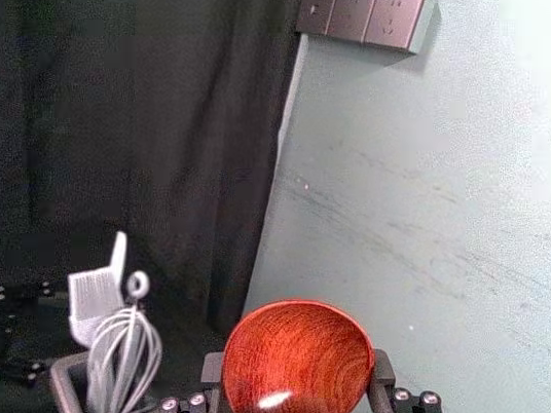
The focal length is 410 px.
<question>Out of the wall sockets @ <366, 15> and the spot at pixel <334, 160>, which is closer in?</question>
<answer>The wall sockets @ <366, 15>.</answer>
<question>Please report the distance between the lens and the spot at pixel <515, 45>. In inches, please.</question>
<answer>~22.6 inches.</answer>
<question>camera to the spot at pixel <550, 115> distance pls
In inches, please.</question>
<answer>~21.6 inches.</answer>
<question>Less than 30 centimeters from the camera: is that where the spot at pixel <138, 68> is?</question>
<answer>Nope.</answer>
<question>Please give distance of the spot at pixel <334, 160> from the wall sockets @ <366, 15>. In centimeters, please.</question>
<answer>~26.5 centimeters.</answer>
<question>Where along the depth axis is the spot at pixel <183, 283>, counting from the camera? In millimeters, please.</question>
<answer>~998 millimeters.</answer>
